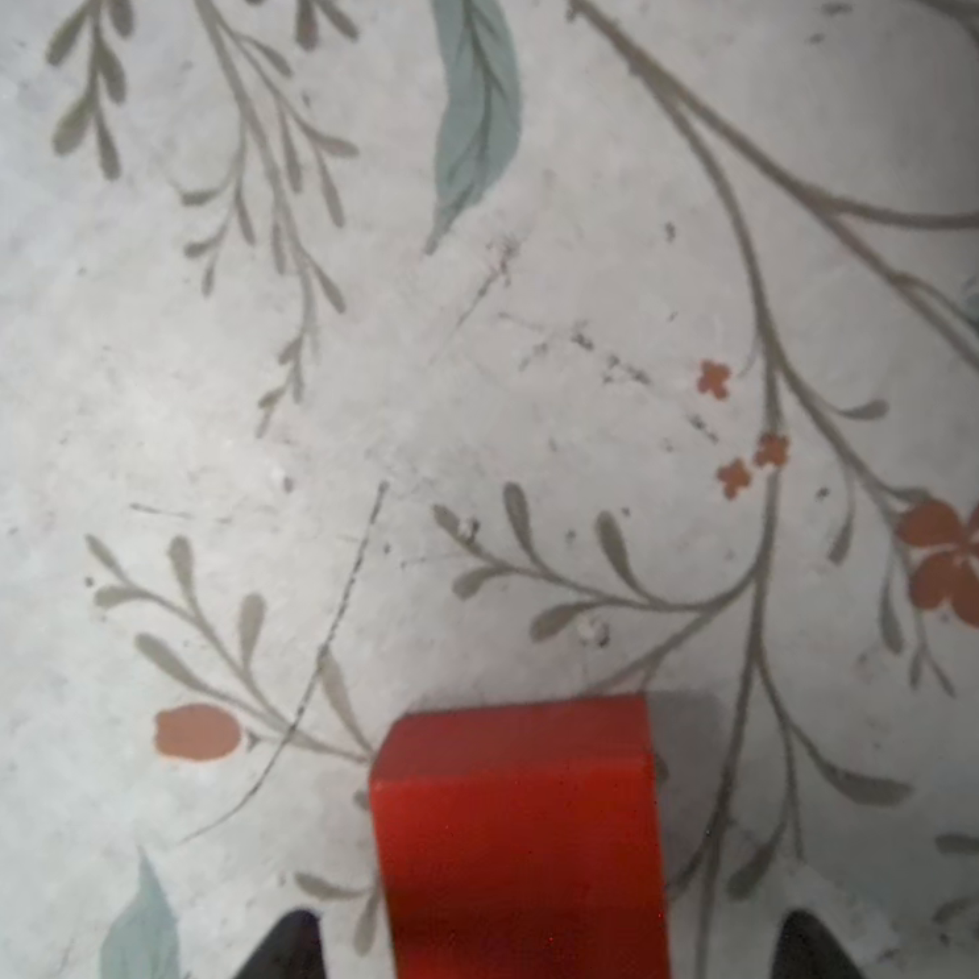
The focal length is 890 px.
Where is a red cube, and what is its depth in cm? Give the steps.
Pixel: (511, 800)
Opposite edges: (382, 888), (662, 863)
Size in the image = √((662 − 382)² + (888 − 863)²) = 281 px
Actual size ≈ 2.9 cm
Distance = focal length × actual size ÷ size in the image = 890 × 2.9 ÷ 281 = 9.2 cm
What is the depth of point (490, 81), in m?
0.094
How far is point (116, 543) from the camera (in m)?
0.104
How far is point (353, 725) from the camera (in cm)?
10.6
